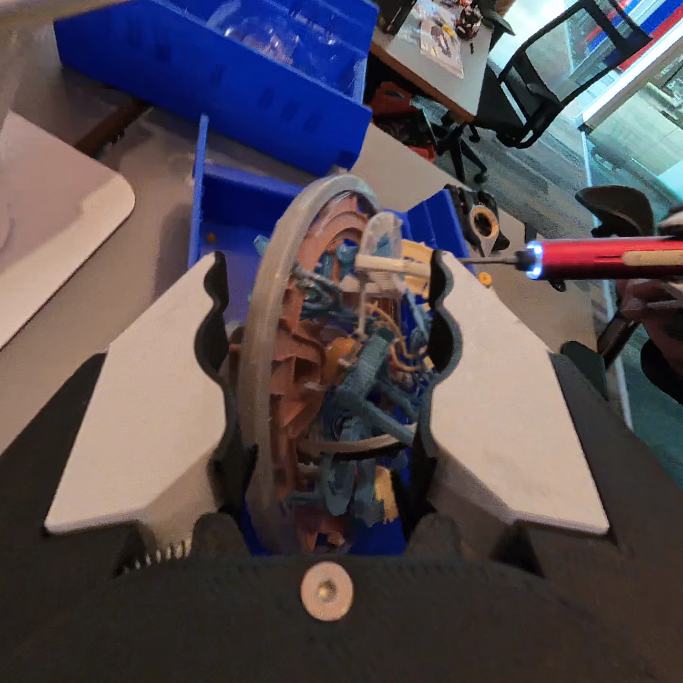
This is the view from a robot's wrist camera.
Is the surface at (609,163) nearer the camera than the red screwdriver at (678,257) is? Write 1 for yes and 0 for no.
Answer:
0
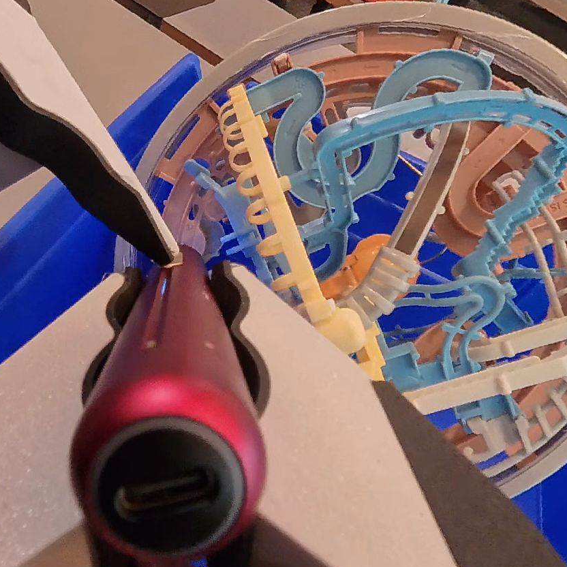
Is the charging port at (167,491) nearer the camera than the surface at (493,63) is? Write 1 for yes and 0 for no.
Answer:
1
